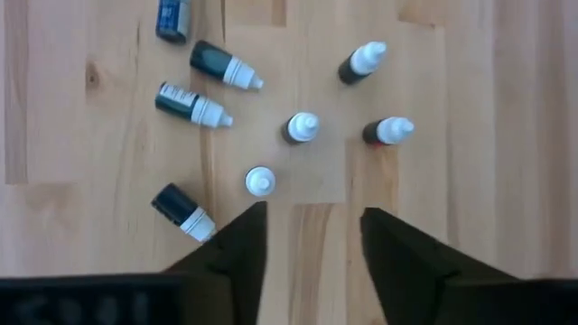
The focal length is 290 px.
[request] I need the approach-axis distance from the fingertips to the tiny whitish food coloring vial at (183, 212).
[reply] 6.3 centimeters
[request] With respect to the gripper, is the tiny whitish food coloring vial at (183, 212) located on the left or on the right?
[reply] left
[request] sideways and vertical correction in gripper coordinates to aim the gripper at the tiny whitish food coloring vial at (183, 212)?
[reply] left: 7.7 centimeters, then down: 3.4 centimeters
